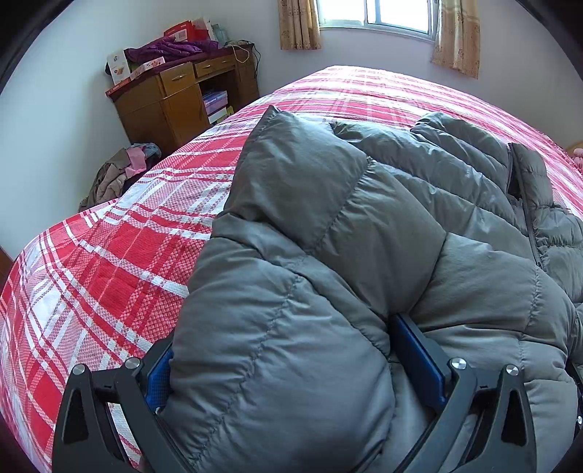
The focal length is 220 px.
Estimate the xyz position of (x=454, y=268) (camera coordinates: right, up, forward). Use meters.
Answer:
(0.072, -0.007, 0.082)

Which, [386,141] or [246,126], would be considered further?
[246,126]

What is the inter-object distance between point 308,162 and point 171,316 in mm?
106

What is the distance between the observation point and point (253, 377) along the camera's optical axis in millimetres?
56

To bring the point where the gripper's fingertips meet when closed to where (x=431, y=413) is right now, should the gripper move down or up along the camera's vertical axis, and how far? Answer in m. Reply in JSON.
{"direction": "down", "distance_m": 0.021}

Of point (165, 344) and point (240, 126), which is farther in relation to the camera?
point (240, 126)

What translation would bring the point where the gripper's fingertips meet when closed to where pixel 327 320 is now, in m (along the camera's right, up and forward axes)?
(0.011, 0.014, -0.064)

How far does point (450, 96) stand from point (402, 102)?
1.330ft

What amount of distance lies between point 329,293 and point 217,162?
0.194 meters

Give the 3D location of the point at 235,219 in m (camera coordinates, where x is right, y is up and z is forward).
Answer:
(-0.021, 0.012, 0.081)

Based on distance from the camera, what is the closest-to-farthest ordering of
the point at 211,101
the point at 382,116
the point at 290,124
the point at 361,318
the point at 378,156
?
the point at 361,318 → the point at 290,124 → the point at 378,156 → the point at 382,116 → the point at 211,101

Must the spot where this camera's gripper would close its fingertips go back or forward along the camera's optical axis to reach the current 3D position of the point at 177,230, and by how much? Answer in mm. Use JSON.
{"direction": "forward", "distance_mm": 21}

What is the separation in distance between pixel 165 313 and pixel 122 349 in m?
0.039

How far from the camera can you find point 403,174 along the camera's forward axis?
0.379 ft

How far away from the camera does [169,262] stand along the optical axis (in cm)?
13.4

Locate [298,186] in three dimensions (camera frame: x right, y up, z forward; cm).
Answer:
(0.2, 2.5, 8.2)

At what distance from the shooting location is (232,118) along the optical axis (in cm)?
31.3

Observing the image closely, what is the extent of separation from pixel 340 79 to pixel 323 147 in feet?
1.998

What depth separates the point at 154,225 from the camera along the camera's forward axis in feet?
0.522

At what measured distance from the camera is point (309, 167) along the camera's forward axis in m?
0.085

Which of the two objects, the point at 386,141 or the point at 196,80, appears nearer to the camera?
the point at 386,141

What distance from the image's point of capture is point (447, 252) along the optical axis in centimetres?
8.7

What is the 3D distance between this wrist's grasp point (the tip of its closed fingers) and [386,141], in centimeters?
13.0

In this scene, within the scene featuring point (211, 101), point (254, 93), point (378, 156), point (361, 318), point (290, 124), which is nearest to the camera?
point (361, 318)

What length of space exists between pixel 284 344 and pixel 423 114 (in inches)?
16.52

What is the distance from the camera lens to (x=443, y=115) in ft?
0.527

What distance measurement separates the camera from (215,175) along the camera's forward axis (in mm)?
191
